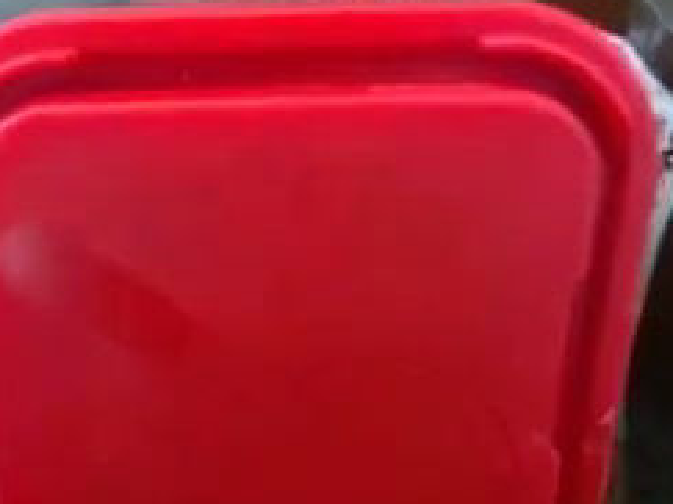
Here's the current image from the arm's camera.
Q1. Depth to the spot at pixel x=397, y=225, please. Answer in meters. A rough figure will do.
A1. The spot at pixel x=397, y=225 sits about 0.06 meters away.

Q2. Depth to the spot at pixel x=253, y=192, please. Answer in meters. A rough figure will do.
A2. The spot at pixel x=253, y=192 sits about 0.06 meters away.

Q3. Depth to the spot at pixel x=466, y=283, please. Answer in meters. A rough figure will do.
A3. The spot at pixel x=466, y=283 sits about 0.06 meters away.

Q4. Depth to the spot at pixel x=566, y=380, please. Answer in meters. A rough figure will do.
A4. The spot at pixel x=566, y=380 sits about 0.07 meters away.

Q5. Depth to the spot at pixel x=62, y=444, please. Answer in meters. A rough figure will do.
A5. The spot at pixel x=62, y=444 sits about 0.06 meters away.

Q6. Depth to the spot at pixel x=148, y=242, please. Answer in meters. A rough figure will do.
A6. The spot at pixel x=148, y=242 sits about 0.06 meters away.

